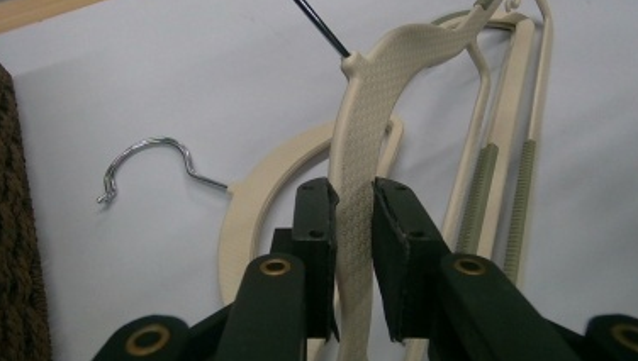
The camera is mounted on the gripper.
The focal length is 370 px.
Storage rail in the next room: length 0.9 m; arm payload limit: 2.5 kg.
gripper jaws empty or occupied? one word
Occupied

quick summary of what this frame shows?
A black two-jaw gripper is around part of a cream clothes hanger, with more cream hangers lying on a white surface.

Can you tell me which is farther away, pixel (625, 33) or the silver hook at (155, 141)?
Pixel (625, 33).

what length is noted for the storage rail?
The storage rail is listed as 0.9 m long.

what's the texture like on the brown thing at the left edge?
It has a rough, woven-looking texture.

